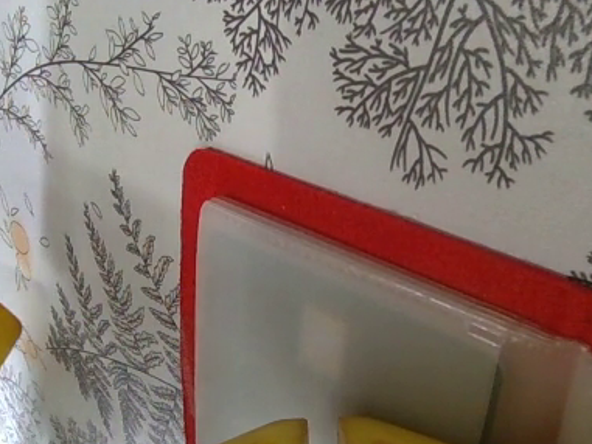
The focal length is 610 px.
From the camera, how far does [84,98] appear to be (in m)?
0.139

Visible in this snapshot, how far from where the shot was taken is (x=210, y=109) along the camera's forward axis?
108 millimetres

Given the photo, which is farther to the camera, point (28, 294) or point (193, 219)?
point (28, 294)

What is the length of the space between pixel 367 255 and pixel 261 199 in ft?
0.076

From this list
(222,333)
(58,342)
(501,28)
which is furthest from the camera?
(58,342)

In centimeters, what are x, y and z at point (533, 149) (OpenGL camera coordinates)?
(2.7, 0.8, -6.8)

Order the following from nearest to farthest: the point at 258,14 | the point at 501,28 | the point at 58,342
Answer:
the point at 501,28 → the point at 258,14 → the point at 58,342

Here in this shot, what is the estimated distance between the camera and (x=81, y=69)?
0.137m

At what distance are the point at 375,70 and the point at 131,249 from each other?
0.271 feet

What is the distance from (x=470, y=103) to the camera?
72mm

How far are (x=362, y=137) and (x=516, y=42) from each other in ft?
0.084

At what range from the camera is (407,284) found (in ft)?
0.267

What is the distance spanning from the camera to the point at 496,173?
7.2 cm

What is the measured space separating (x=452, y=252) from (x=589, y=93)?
1.00 inches

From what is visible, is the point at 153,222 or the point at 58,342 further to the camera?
the point at 58,342

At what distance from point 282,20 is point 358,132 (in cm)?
2.1

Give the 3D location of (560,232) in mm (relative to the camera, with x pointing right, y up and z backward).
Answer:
(30, -1, -68)

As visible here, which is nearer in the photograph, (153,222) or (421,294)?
(421,294)

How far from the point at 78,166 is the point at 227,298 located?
0.063 m

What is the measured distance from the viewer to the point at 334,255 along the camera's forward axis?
9.0 centimetres

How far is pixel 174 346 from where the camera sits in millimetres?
139

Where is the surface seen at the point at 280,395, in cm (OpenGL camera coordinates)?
(-0.3, -3.0, -10.6)

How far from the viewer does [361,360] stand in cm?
8.9
